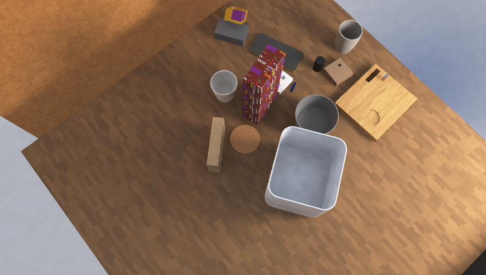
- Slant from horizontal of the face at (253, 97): 90 degrees
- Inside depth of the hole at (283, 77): 1 cm
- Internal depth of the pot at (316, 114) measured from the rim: 6 cm
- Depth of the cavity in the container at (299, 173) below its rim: 17 cm
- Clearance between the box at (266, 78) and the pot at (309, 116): 7 cm
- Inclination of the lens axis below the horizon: 73 degrees
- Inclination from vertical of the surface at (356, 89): 90 degrees
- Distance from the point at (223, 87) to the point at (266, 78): 29 cm
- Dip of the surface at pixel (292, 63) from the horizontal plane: 0 degrees
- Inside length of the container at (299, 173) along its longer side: 18 cm
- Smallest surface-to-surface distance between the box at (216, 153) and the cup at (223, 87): 7 cm
